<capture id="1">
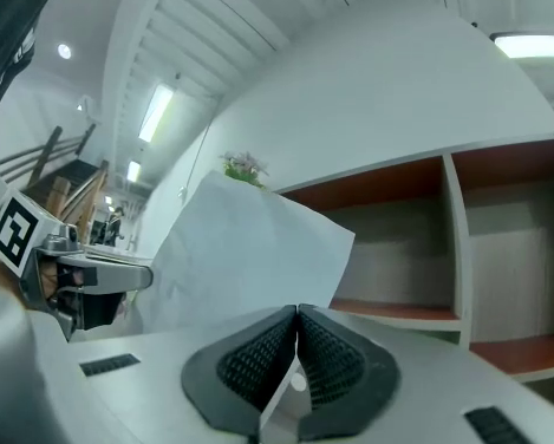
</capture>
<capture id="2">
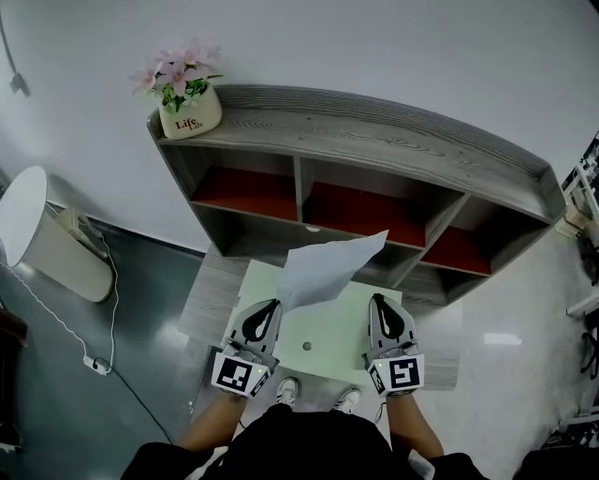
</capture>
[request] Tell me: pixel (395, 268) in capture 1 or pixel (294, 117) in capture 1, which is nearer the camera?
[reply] pixel (395, 268) in capture 1
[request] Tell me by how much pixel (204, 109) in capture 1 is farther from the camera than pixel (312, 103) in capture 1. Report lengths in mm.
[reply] 1332 mm
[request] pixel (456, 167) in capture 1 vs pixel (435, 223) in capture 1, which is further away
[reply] pixel (435, 223) in capture 1
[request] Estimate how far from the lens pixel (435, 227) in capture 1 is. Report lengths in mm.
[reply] 252 mm
